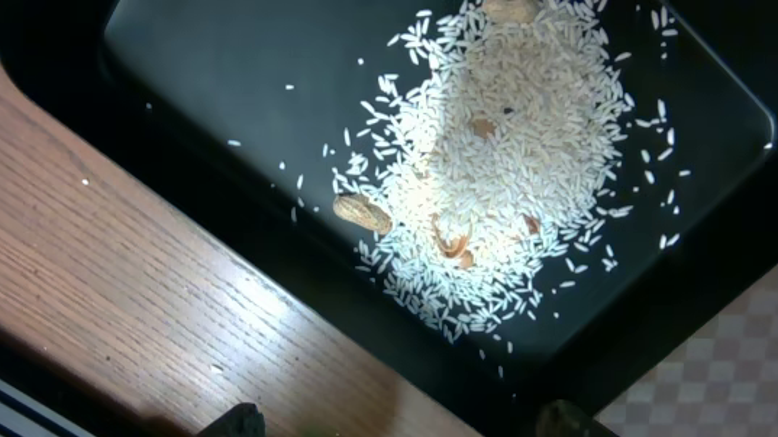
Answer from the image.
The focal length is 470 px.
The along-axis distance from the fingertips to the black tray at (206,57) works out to 5.6 in.
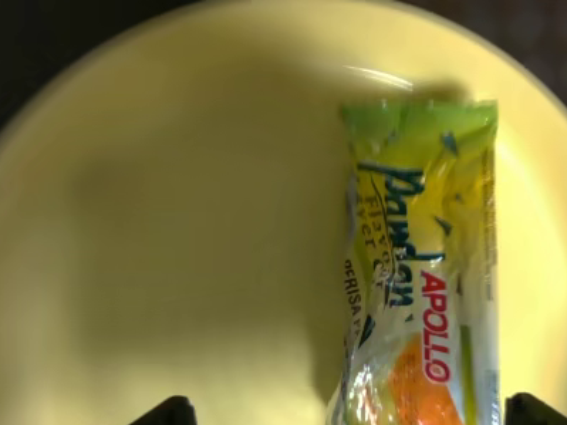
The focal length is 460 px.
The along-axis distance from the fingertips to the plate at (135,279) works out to 1.5 in.
